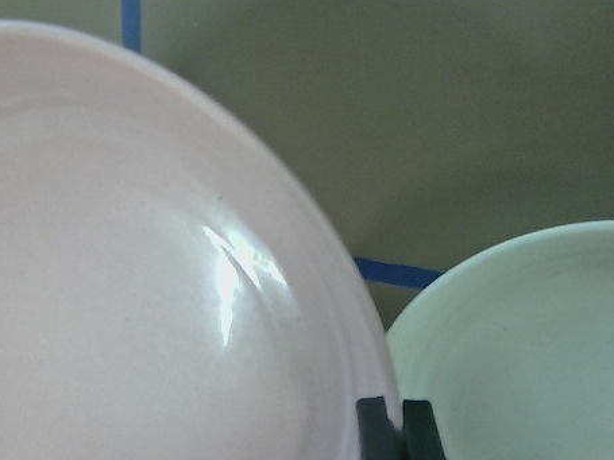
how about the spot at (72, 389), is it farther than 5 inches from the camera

yes

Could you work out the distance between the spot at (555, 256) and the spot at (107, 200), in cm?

The distance is about 15.1 centimetres.

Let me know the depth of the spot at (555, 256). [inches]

Estimated at 8.6 inches.

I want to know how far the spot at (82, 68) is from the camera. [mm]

The camera is 151 millimetres from the spot at (82, 68).

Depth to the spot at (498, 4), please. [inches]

Looks like 9.0 inches.

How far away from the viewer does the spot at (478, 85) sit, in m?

Estimated at 0.238 metres.

